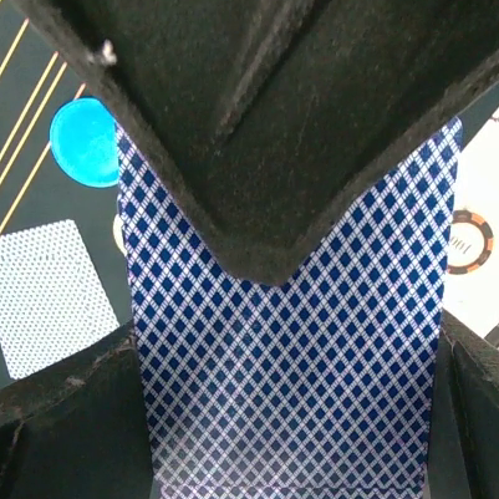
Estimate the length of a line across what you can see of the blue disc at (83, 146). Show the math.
Actual size ≈ 4.7 cm
Edge pixels: (80, 99), (86, 185)
Apparent size = sqrt((86 - 80)^2 + (185 - 99)^2) = 86 px
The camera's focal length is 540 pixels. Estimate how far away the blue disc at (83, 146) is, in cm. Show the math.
Depth = focal length * actual size / apparent size = 540 * 4.7 / 86 = 29.5 cm
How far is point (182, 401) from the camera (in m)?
0.117
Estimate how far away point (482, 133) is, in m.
0.303
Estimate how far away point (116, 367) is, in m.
0.097
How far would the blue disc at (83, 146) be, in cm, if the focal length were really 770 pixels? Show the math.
Depth = focal length * actual size / apparent size = 770 * 4.7 / 86 = 42.1 cm
